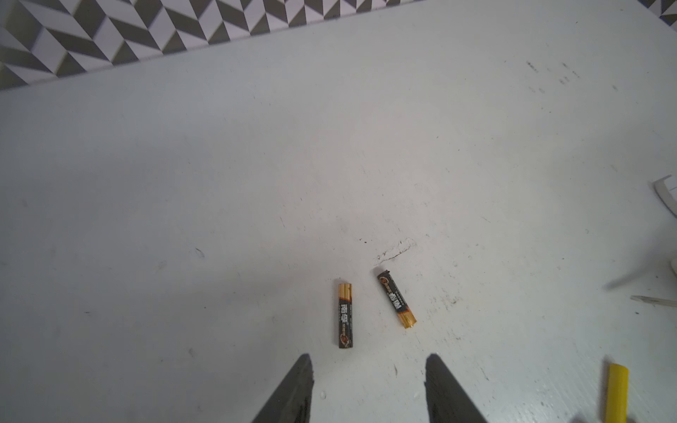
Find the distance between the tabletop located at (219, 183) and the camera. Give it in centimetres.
21.4
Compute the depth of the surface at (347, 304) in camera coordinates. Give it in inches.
7.0
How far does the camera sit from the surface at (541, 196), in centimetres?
24.3
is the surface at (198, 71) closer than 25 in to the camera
Yes.
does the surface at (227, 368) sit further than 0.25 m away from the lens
No.
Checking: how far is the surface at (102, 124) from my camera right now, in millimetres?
226
